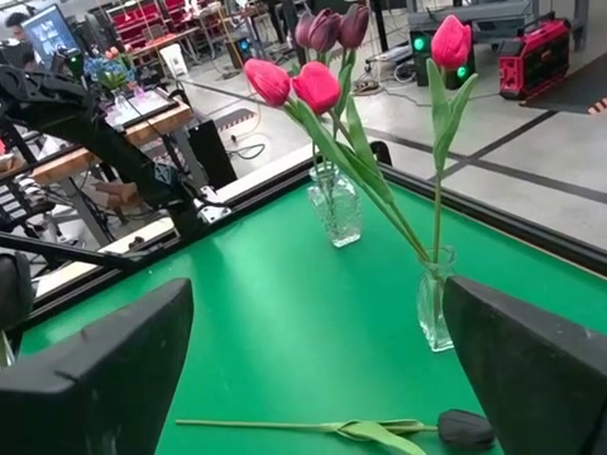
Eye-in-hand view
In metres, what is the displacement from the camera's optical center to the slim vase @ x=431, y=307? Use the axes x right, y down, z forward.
(0.159, 0.088, 0.447)
